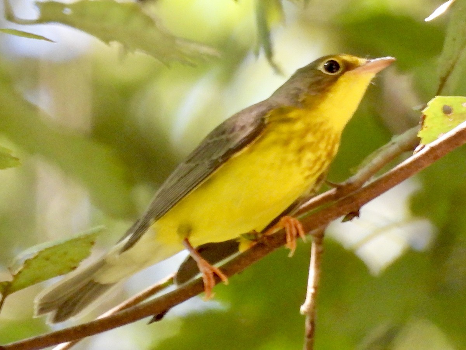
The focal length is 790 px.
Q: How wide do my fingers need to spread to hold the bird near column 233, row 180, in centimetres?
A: 4.1
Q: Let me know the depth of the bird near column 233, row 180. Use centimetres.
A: 22.8
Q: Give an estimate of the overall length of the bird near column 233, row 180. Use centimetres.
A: 12.8
